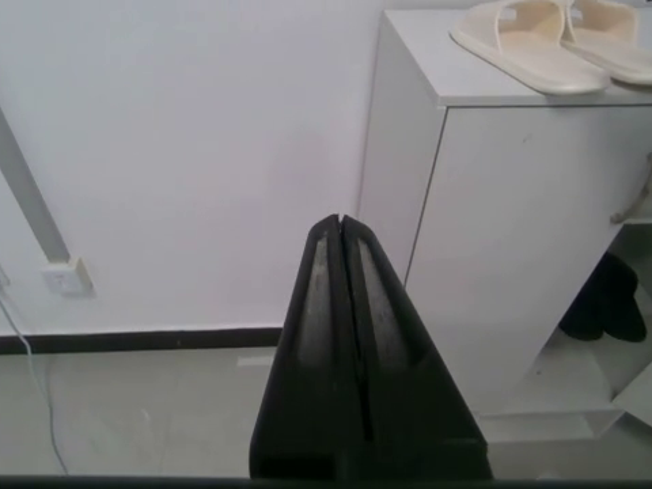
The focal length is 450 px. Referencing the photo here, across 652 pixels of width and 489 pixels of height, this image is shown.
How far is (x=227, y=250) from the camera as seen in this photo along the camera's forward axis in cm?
81.4

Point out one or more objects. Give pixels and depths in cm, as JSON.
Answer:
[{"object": "beige strap handle", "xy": [645, 184], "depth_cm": 44.3}]

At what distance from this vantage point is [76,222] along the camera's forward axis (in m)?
0.74

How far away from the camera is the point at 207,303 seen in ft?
2.98

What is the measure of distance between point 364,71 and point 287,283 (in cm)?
42.6

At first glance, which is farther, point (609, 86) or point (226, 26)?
point (226, 26)

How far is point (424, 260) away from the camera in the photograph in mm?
481

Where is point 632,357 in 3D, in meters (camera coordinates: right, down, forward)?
(0.533, 0.198, 0.795)

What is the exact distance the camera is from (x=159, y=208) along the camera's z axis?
734mm

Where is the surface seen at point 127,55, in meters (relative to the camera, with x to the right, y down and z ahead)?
(-0.260, -0.247, 0.568)

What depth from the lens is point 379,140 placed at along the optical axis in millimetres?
587

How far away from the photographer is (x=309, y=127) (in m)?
0.66

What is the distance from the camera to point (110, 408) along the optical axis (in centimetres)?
89.6

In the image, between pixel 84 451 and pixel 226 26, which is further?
pixel 84 451

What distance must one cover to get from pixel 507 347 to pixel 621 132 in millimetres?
341

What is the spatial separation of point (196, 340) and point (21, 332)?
370 mm

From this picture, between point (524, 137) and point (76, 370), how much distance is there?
38.49 inches

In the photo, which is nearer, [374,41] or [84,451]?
[374,41]
